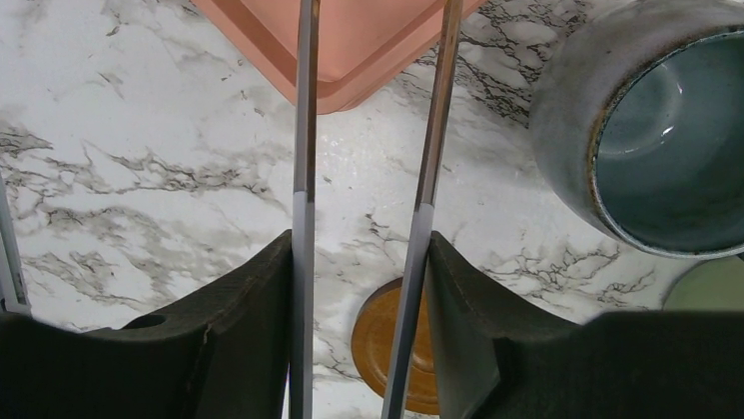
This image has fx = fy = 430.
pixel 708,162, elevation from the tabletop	3.0 cm.
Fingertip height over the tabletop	10.2 cm.
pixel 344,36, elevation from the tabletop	1.7 cm.
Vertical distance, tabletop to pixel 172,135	0.0 cm.
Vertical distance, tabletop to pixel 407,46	3.8 cm.
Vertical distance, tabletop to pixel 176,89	0.0 cm.
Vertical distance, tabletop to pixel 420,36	3.8 cm.
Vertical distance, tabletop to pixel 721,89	2.7 cm.
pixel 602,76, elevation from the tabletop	7.8 cm.
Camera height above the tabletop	23.1 cm.
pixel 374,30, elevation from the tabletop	1.7 cm.
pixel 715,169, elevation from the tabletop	3.5 cm.
